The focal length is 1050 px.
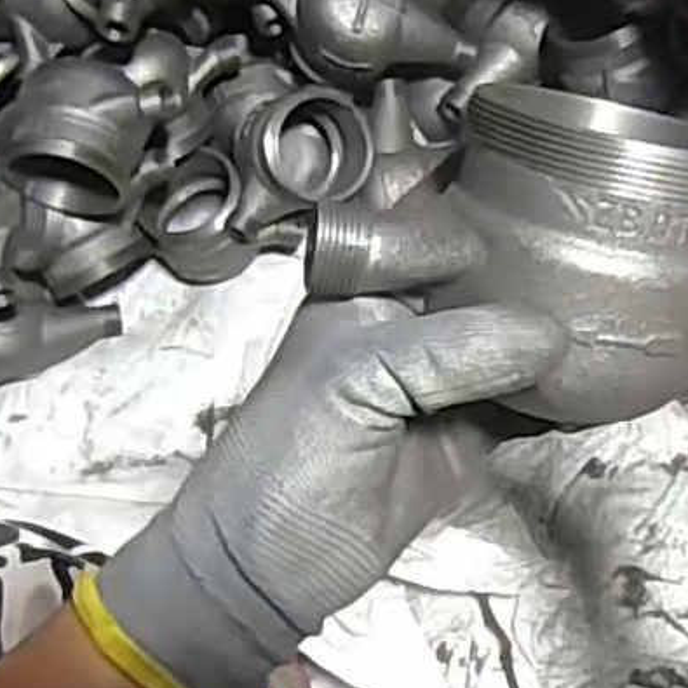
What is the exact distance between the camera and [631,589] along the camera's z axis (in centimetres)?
71.8

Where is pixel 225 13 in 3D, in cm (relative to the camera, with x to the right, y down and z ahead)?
(-9.0, -25.9, 83.5)

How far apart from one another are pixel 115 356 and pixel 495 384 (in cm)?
64.7

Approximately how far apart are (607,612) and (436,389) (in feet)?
1.703

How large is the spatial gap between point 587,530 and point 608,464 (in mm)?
54

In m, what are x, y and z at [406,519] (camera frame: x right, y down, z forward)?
(0.018, 0.050, 0.301)

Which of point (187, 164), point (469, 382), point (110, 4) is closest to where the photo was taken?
point (469, 382)

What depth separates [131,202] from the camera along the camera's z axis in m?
0.792

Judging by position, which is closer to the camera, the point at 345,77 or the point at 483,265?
the point at 483,265

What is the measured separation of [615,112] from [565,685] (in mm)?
497

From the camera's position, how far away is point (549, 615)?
0.698m

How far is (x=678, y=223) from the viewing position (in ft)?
0.822

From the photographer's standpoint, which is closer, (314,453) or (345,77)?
(314,453)

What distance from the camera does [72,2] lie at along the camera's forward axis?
2.449 feet

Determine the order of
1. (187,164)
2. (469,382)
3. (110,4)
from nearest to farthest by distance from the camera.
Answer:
(469,382) → (110,4) → (187,164)

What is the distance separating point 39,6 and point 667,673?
2.096 ft

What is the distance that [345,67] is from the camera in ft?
2.429

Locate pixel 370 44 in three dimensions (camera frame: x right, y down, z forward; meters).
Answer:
(0.019, -0.206, 0.721)

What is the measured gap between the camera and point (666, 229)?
0.820 feet

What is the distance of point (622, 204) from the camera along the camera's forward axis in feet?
0.813

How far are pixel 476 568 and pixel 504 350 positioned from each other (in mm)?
430

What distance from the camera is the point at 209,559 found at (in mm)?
272

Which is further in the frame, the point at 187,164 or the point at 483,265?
the point at 187,164
